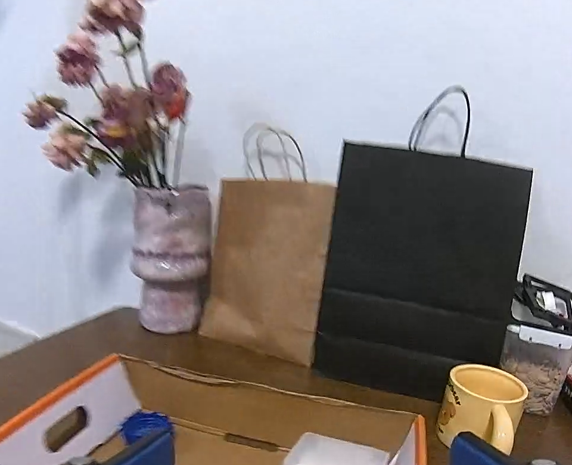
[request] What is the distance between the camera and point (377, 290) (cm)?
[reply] 56.5 cm or so.
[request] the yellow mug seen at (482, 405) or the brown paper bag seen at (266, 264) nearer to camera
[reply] The yellow mug, it seems.
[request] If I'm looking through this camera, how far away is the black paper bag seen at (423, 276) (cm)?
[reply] Maybe 54.0 cm.
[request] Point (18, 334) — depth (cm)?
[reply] Maybe 103.5 cm.
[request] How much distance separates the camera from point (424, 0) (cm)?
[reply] I'd estimate 60.6 cm.
